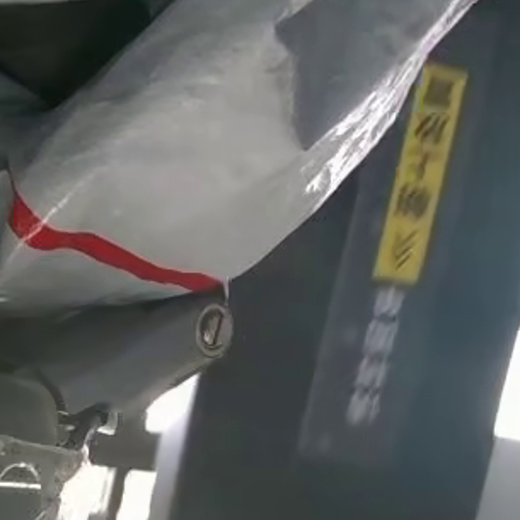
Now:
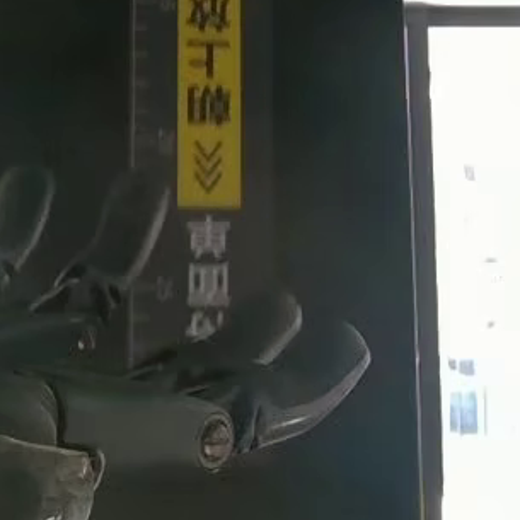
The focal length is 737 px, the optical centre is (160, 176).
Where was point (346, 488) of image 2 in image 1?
[438, 493]
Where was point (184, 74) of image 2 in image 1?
[401, 175]
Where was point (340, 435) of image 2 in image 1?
[443, 457]
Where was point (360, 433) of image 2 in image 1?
[456, 457]
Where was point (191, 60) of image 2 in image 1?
[409, 165]
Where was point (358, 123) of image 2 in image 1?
[512, 235]
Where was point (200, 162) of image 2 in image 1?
[396, 246]
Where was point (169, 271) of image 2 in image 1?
[357, 323]
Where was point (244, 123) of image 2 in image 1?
[437, 213]
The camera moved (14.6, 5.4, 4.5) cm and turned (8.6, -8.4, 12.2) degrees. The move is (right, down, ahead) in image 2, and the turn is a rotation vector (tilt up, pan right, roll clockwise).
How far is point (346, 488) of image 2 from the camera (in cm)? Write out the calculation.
Match in image 1: (438, 493)
Lens distortion: small
Without the rotation = (438, 493) rotated by (-8.6, 8.4, -12.2) degrees = (684, 575)
Parallax in x = 684 - 346 = 338 px
Pixels from centre = 684 - 160 = 524 px
Depth = (focal length * move right - pixels from centre * move ahead) / parallax = (737 * 14.6 - 524 * 4.5) / 338 = (10760.2 - 2358) / 338 = 8402.2 / 338 = 24.9 cm
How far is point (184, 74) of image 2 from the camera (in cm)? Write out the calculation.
Match in image 1: (401, 175)
Lens distortion: small
Without the rotation = (401, 175) rotated by (-8.6, 8.4, -12.2) degrees = (535, 222)
Parallax in x = 535 - 184 = 351 px
Pixels from centre = 535 - 160 = 375 px
Depth = (focal length * move right - pixels from centre * move ahead) / parallax = (737 * 14.6 - 375 * 4.5) / 351 = (10760.2 - 1687.5) / 351 = 9072.7 / 351 = 25.8 cm
